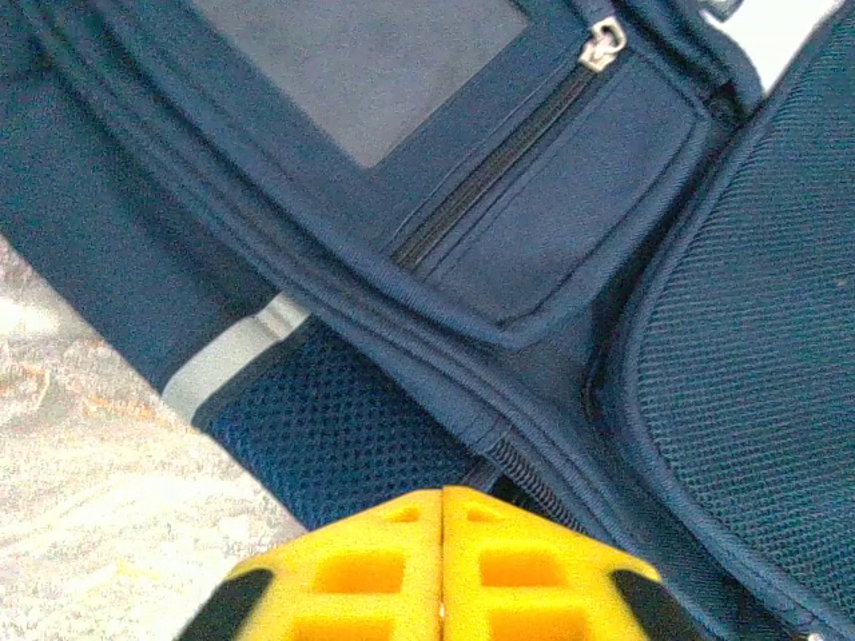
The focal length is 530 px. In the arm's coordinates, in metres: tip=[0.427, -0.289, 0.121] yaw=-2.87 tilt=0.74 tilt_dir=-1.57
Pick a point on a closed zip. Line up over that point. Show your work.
Closed zip: at (502, 168)
Going straight down, the gripper lands at: (405, 503)
Offset right in the image ≈ 0.025 m
Offset up in the image ≈ 0.091 m
Image right, in the arm's axes = (cos(yaw), sin(yaw)) = (cos(-2.87), sin(-2.87)) = (-0.963, -0.268)
Image up, in the arm's axes = (-sin(yaw), cos(yaw)) = (0.268, -0.963)
Move = offset right × image right + offset up × image up = 0.025 × (-0.963, -0.268) + 0.091 × (0.268, -0.963) = (0.000, -0.094) m
Goal = tip + move = (0.427, -0.289) + (0.000, -0.094) = (0.427, -0.383) m
Length of the move = √(0.000² + (-0.094)²) = 0.094 m
Already lined up (within 0.02 m)? 0.094 ≥ 0.02, so no
